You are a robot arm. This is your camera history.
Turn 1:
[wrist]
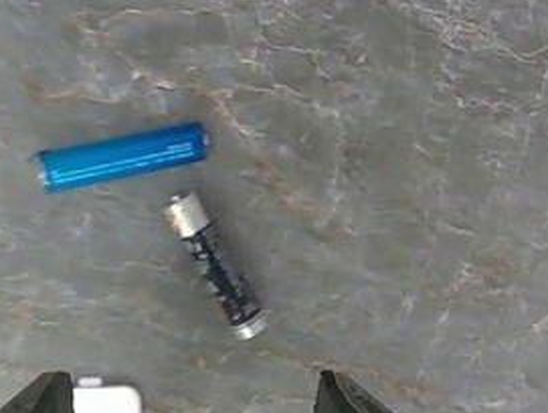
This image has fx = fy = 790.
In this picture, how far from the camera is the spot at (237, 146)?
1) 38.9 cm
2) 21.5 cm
2)
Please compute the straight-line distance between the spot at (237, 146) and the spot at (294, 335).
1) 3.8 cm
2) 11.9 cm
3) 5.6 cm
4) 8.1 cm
3)
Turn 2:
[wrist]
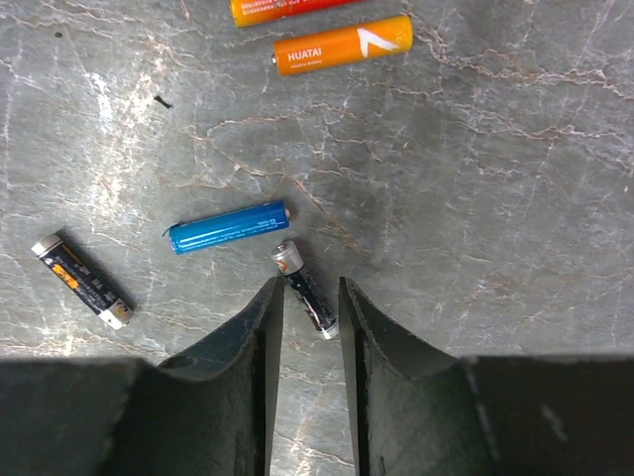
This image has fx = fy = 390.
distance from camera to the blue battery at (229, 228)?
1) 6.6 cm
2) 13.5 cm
2)
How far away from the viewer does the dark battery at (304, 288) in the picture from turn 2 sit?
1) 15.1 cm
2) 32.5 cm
1)
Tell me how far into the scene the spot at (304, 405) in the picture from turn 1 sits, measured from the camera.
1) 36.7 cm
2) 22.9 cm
2)
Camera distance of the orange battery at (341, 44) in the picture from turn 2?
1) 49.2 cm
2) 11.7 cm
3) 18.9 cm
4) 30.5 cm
2)
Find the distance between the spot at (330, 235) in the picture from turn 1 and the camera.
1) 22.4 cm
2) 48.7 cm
1)
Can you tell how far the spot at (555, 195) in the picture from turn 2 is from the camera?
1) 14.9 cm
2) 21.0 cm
1)
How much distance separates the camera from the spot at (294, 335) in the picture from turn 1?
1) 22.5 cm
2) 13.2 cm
1)
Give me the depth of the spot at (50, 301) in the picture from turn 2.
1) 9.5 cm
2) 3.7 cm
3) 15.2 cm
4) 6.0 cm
3)
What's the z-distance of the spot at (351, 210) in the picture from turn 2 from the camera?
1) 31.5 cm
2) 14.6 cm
2)
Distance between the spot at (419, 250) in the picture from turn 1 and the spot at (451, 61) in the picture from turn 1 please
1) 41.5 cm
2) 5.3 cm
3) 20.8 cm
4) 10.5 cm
2)
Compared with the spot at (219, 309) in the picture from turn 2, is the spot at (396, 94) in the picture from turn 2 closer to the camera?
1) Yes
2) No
1)
